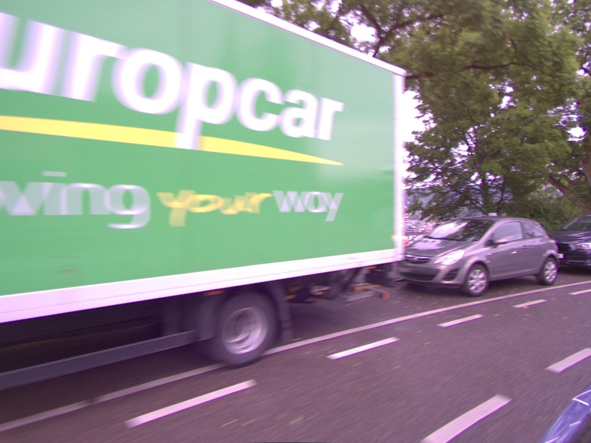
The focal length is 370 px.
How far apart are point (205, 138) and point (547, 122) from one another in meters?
14.3

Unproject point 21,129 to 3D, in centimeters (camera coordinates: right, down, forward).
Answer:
(-176, -57, 232)

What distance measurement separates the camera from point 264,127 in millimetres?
3557

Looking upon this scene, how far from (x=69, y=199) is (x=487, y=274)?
699 cm

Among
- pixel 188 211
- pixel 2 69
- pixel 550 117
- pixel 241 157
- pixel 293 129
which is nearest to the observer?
pixel 2 69

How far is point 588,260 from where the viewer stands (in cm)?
935

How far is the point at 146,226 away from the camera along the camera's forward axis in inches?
111

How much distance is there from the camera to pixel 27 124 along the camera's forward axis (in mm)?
2350

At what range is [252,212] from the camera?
346cm

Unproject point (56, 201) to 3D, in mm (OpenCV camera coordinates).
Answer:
(-1613, -131, 2449)

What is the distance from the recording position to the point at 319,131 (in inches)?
158

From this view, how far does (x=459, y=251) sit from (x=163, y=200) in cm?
576

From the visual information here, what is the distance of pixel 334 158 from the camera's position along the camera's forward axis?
416cm

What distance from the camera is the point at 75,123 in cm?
252

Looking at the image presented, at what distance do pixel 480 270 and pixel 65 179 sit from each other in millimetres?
6836

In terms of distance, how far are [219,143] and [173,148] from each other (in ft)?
1.41

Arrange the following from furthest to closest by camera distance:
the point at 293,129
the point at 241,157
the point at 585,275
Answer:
the point at 585,275 → the point at 293,129 → the point at 241,157

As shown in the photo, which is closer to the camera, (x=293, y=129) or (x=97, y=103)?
(x=97, y=103)

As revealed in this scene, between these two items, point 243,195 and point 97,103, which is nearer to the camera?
point 97,103

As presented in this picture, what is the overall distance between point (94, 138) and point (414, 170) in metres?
16.6

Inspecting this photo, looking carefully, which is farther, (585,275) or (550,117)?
(550,117)

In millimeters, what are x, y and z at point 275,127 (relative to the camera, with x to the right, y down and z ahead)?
(-203, -904, 3630)

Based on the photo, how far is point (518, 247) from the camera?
293 inches
